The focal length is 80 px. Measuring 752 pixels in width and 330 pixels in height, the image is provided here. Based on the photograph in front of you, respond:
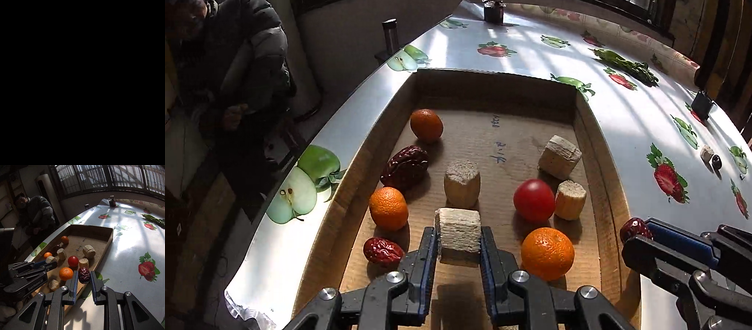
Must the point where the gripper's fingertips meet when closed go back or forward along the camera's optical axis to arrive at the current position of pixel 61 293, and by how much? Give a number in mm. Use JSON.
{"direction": "back", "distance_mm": 61}

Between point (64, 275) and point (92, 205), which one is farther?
point (92, 205)

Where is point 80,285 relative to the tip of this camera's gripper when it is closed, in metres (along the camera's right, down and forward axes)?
(-0.006, 0.044, 0.043)

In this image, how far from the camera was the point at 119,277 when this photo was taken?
160mm

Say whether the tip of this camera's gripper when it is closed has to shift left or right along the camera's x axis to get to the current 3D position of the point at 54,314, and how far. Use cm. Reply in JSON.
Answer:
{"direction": "left", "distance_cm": 2.2}

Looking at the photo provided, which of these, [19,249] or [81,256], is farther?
[19,249]

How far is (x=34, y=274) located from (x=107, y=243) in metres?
0.185

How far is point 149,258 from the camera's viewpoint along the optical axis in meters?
0.163

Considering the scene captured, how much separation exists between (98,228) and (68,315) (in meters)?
0.283

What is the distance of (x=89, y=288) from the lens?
16.1 cm

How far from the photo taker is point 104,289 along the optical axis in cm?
7.0

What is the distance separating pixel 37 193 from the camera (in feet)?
4.105

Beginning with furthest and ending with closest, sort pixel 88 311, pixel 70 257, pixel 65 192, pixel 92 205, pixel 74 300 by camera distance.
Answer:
pixel 65 192
pixel 92 205
pixel 70 257
pixel 88 311
pixel 74 300

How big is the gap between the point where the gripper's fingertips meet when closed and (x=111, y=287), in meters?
0.078

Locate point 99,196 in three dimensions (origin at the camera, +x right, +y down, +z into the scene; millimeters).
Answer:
(294, -923, 1160)

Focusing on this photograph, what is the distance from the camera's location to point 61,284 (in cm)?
18.0

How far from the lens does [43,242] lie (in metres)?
0.334

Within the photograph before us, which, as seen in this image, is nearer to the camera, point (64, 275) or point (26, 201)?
point (64, 275)

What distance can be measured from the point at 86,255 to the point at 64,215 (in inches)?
79.42

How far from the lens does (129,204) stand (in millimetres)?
495

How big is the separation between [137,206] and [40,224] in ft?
3.566

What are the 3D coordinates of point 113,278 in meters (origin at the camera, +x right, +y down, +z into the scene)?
(0.073, 0.072, 0.163)

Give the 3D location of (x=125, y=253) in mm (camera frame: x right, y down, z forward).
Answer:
(127, 16, 204)

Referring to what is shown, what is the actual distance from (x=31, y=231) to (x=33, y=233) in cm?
3.8

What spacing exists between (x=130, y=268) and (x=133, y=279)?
0.105 ft

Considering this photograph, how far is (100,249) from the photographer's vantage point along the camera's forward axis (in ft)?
0.789

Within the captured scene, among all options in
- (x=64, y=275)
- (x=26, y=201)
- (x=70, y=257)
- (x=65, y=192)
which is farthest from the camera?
(x=65, y=192)
